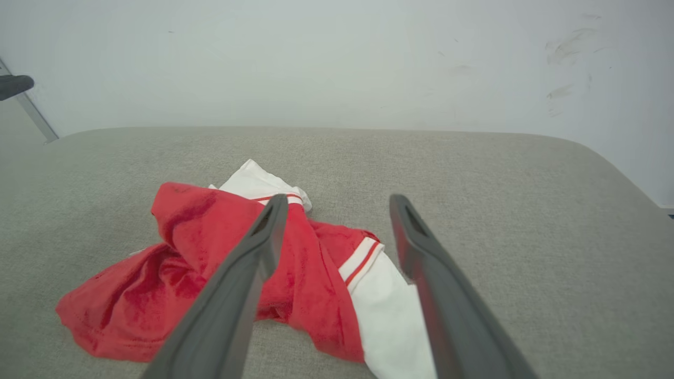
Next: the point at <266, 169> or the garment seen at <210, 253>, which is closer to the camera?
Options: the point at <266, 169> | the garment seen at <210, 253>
the garment seen at <210, 253>
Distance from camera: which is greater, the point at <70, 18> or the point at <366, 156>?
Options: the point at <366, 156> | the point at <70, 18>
the point at <70, 18>
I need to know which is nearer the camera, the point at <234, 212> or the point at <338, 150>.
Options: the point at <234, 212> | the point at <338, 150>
the point at <234, 212>
